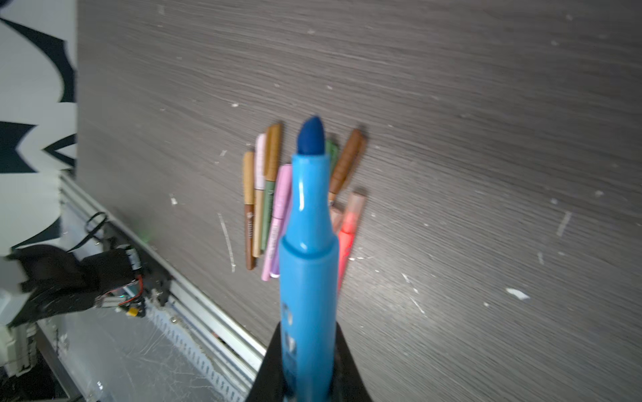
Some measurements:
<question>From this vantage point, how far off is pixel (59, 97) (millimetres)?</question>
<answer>Maybe 478 millimetres.</answer>
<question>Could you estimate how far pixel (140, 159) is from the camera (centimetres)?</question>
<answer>Its depth is about 38.5 centimetres.</answer>
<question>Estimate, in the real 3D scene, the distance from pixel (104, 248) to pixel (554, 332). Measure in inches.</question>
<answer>Around 25.8 inches, point to point.</answer>
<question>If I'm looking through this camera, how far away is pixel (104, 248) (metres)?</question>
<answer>Close to 0.448 metres.</answer>
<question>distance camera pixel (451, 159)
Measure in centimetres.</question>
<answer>I'd say 18.1 centimetres.</answer>
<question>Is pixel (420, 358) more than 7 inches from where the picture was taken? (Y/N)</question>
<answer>Y</answer>
